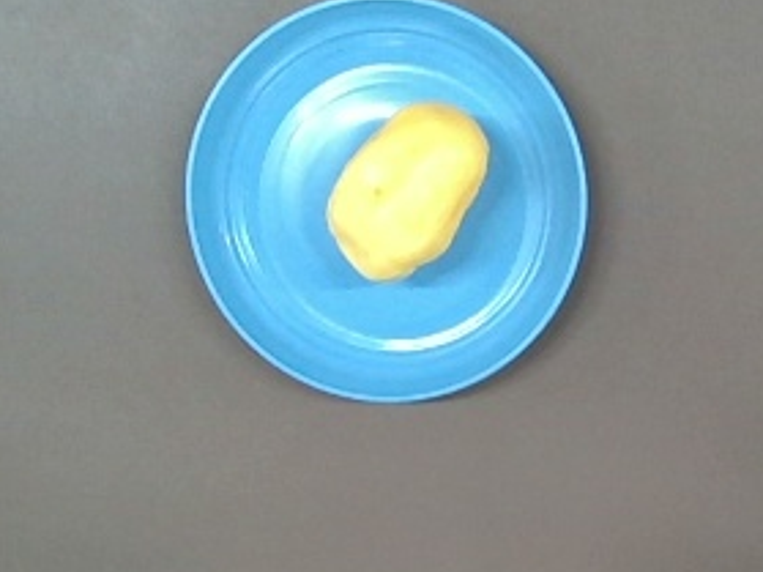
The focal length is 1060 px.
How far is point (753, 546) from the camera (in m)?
0.57
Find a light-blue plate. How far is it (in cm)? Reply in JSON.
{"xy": [340, 67], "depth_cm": 52.6}
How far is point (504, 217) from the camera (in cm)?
53.6
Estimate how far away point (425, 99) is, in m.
0.53
